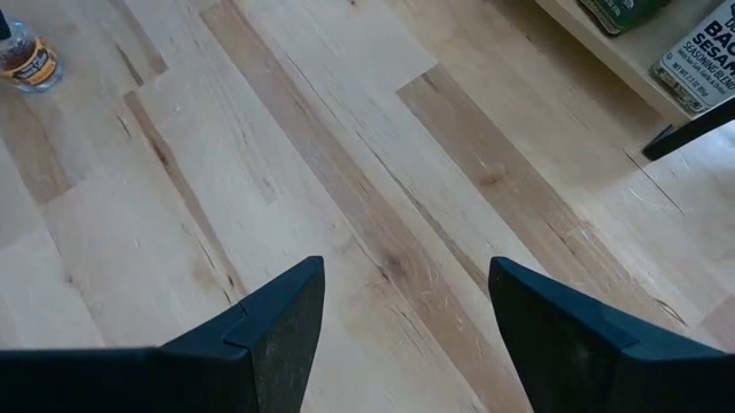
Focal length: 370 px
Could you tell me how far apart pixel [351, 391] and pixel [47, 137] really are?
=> The estimated distance from pixel [47, 137] to pixel [351, 391] is 29.6 centimeters.
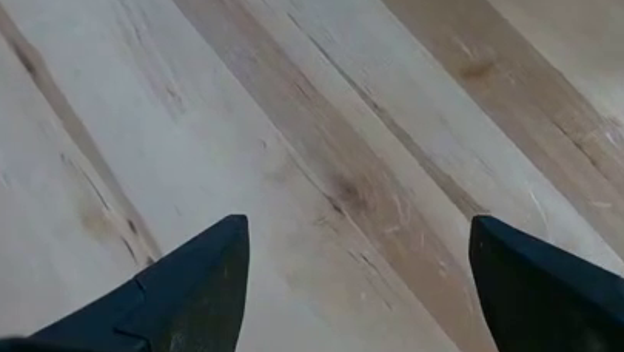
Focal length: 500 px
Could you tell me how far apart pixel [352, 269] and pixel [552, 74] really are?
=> The estimated distance from pixel [552, 74] to pixel [352, 269] is 14.3 centimeters.
